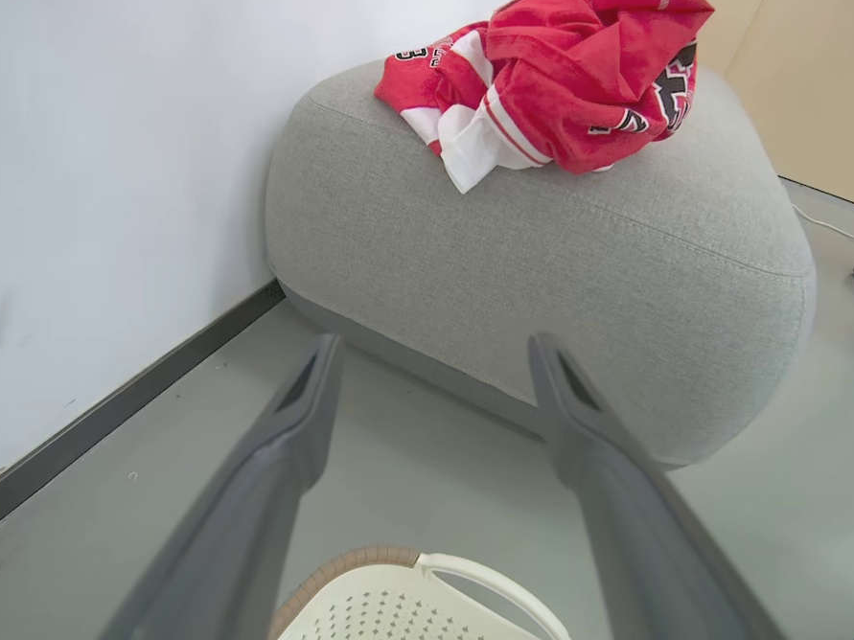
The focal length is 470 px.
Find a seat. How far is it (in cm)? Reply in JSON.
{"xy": [562, 266], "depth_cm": 40.6}
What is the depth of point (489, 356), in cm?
47.8
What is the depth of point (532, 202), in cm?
40.3
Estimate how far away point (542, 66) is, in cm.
33.5
